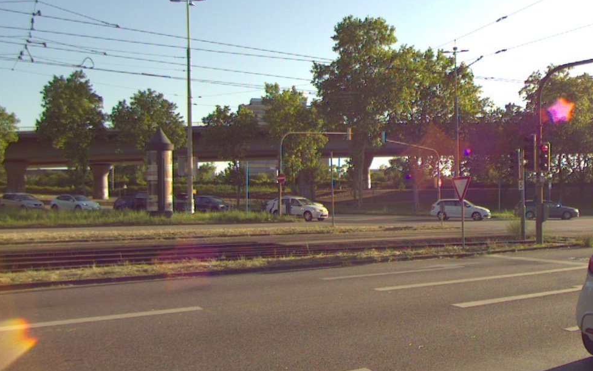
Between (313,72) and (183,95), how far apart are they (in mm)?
19166

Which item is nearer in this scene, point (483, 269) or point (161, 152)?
point (483, 269)

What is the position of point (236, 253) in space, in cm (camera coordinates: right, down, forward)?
(-143, 159, 1462)

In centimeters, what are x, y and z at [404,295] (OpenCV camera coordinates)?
(157, 152, 849)

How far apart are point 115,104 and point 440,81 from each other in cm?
4192

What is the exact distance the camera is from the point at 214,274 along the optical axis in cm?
1123

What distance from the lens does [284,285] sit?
32.1ft

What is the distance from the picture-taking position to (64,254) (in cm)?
1604

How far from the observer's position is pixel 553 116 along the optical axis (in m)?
73.2

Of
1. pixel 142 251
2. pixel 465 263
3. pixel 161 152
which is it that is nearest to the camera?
pixel 465 263

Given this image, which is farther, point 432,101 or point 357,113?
point 432,101

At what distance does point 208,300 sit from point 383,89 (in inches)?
1779

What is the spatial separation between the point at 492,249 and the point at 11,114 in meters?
80.4

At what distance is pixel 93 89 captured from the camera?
75.7 metres

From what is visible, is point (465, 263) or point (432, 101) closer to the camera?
point (465, 263)

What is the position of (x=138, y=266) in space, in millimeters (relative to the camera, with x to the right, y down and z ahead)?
(-2973, 1477, 11558)

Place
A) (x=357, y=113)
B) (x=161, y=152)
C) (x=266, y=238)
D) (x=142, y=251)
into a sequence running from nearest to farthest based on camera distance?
(x=142, y=251) < (x=266, y=238) < (x=161, y=152) < (x=357, y=113)

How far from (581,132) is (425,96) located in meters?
25.8

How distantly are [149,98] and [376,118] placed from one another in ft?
118

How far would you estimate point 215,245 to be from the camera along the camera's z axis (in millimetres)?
17577

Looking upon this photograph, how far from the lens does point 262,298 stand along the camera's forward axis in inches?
333

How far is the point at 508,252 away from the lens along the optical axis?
15022 mm

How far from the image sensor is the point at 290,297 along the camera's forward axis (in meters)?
8.56
